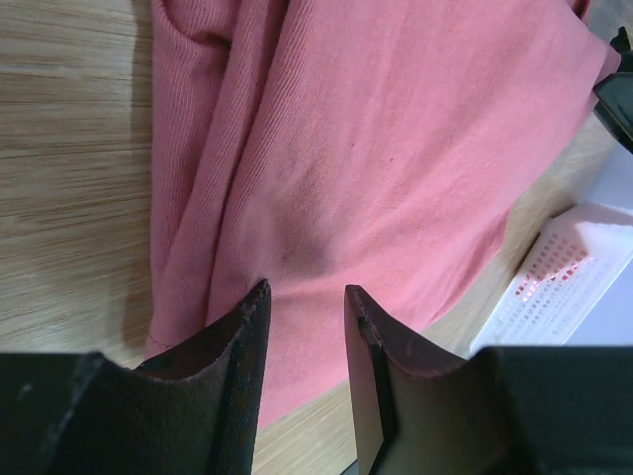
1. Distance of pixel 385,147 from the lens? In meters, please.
I'd estimate 0.139 m.
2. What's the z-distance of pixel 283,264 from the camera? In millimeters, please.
It's roughly 138 mm from the lens.
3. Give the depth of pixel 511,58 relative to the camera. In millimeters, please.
Maybe 158 mm.
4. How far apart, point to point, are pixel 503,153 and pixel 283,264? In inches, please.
Best guess: 5.3 in.
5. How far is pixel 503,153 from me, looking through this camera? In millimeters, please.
That's 198 mm.
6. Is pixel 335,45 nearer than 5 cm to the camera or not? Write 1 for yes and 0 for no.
0
